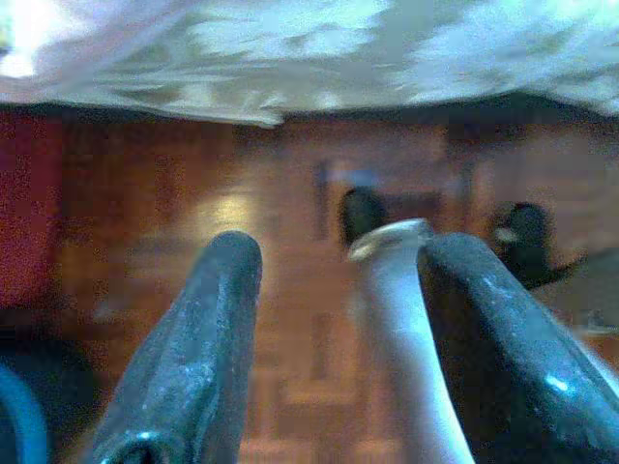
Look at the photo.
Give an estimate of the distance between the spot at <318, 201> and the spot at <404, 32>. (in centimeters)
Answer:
39.6 centimeters
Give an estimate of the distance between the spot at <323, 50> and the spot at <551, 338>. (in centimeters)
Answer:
26.6 centimeters
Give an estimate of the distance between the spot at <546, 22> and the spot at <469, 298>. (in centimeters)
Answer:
25.6 centimeters
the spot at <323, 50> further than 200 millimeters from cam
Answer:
yes
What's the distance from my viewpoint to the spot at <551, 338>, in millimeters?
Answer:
61 millimeters
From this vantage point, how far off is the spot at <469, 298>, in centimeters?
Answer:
7.3 centimeters
